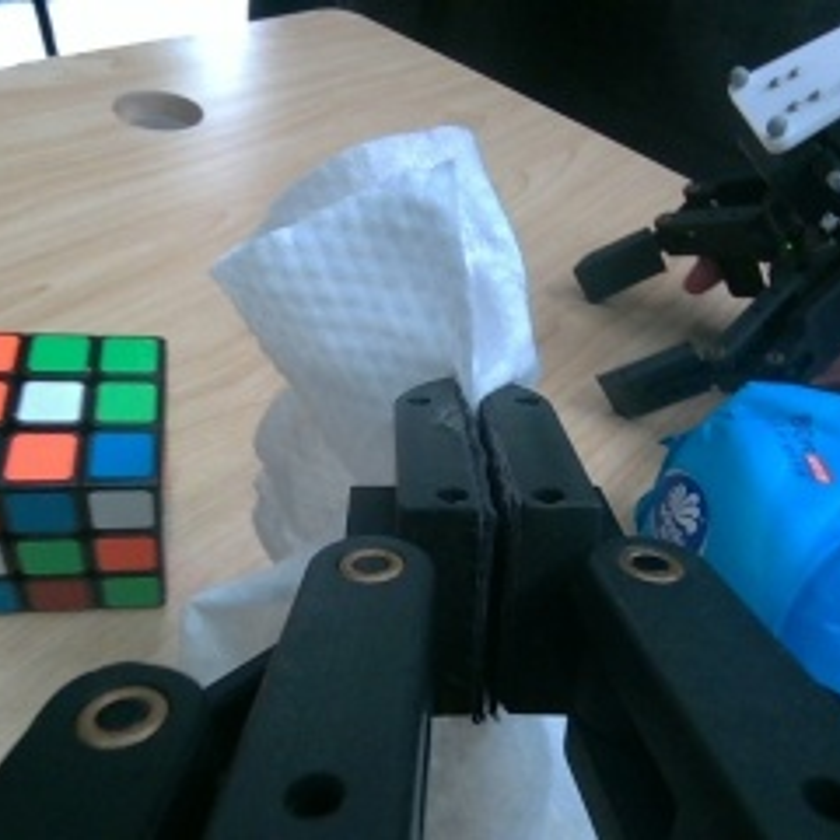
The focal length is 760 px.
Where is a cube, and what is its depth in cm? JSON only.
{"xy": [36, 467], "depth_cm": 17.9}
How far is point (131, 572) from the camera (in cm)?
20.6
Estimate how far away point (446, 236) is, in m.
0.10
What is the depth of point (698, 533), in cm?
22.4
